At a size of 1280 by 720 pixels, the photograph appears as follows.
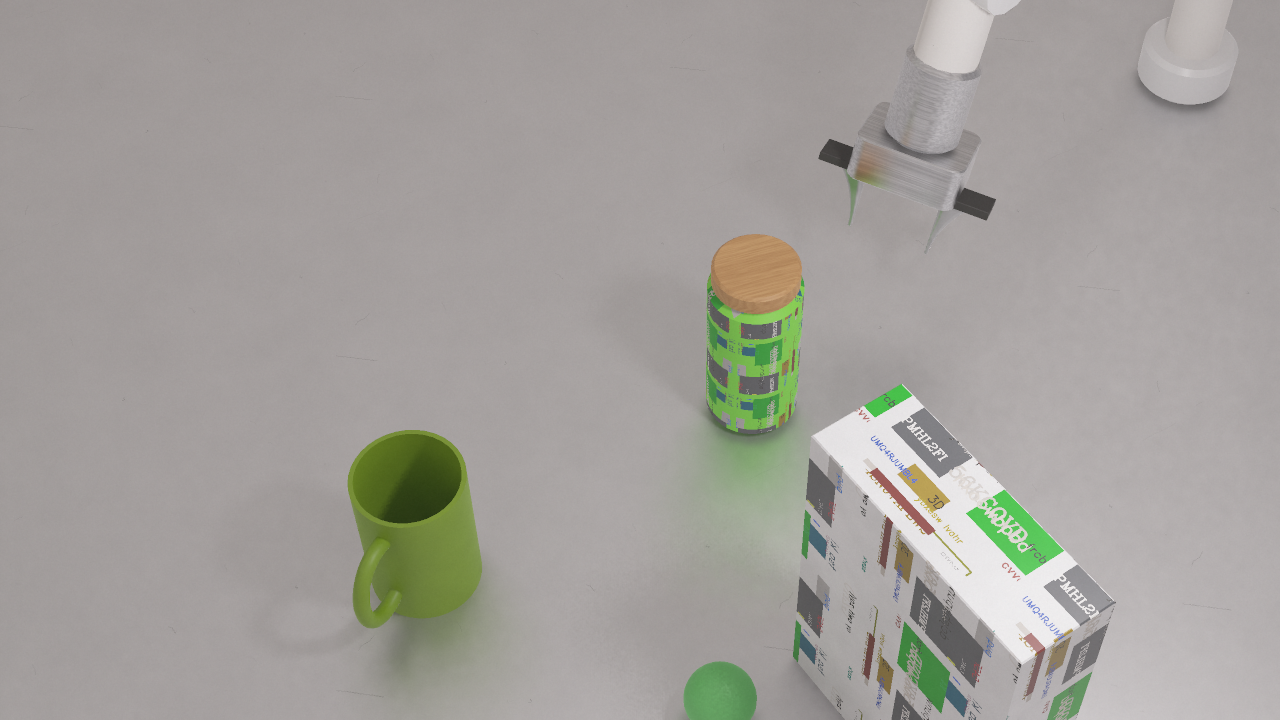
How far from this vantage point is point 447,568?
1.11 meters

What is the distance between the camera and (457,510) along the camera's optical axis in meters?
1.08

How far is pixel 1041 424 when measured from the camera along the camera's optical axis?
1.23 meters

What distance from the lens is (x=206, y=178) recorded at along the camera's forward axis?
4.542 feet

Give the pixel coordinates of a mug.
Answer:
[415, 552]

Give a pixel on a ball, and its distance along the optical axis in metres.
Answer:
(720, 693), 1.062 metres

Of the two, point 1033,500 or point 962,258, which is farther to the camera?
point 962,258

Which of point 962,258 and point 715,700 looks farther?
point 962,258

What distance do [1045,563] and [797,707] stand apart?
0.26 meters

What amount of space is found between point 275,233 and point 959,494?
622 millimetres

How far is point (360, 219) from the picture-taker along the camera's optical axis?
135.5 cm

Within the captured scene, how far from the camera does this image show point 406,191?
137.1 centimetres

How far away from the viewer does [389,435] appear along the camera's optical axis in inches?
43.59

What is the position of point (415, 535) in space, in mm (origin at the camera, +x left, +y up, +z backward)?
(130, -101, -1073)

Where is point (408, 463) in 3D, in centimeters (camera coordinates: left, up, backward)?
(14.1, -6.3, -113.1)

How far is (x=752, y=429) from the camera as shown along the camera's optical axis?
1.22 metres

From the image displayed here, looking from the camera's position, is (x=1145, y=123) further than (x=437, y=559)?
Yes

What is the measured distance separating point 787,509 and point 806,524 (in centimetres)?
18.4

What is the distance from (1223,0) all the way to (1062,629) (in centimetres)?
65.1
